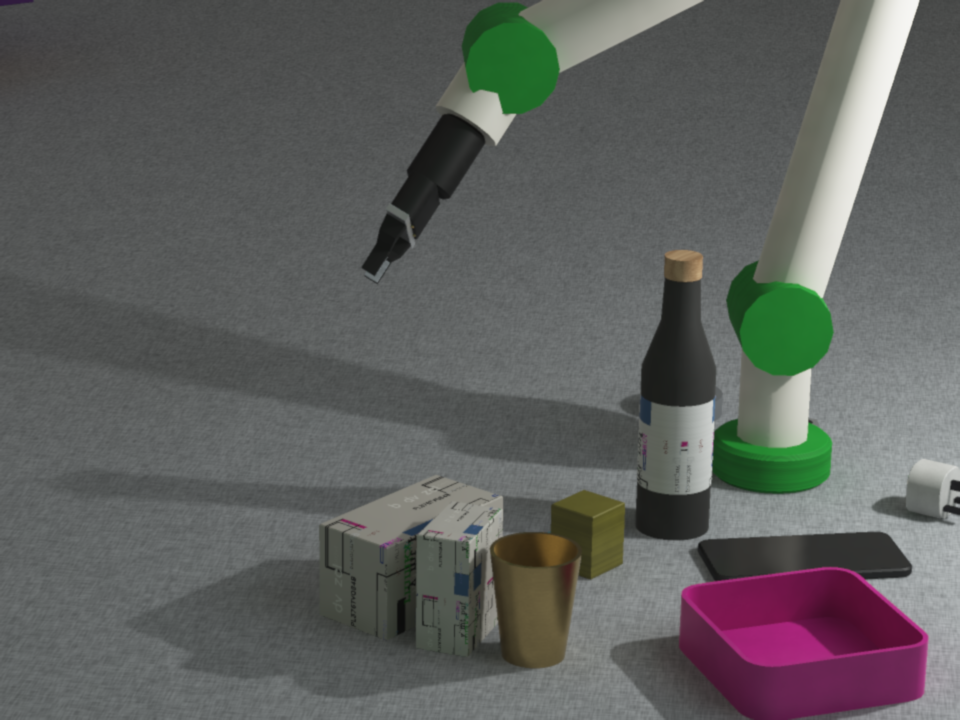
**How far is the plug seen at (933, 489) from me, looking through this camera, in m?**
2.13 m from the camera.

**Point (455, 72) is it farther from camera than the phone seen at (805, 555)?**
yes

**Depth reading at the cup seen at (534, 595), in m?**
That's 1.84 m.

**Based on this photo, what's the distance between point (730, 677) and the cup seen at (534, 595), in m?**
The distance is about 0.15 m.

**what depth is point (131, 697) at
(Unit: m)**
Maybe 1.82 m.

